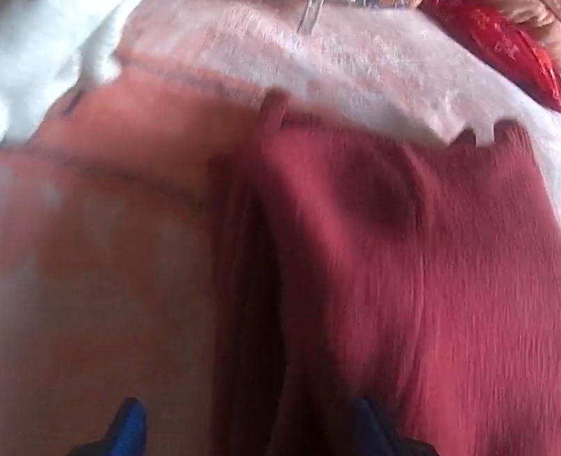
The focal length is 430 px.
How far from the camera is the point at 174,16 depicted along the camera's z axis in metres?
0.339

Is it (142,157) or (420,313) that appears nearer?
(420,313)

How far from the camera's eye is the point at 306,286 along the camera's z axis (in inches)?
6.00

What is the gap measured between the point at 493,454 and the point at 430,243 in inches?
3.70

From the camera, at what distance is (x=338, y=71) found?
361 mm

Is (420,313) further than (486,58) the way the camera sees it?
No

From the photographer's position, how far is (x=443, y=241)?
0.186 metres

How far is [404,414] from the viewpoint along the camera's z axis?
0.126 meters

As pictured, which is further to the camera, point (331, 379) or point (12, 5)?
point (12, 5)

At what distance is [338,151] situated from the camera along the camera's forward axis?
0.214m

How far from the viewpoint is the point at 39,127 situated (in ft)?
0.767

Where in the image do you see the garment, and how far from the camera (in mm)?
(425, 272), 169 mm

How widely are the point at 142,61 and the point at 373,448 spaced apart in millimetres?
296

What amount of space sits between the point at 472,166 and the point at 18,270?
257 mm

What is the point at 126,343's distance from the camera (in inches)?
7.08

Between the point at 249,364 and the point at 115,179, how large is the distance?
133 millimetres

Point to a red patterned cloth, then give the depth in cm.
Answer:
[500, 35], 54.1 cm

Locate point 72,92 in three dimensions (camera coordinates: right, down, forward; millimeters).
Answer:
(-138, -97, 256)

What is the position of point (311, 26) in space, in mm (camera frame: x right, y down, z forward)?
(33, -205, 399)
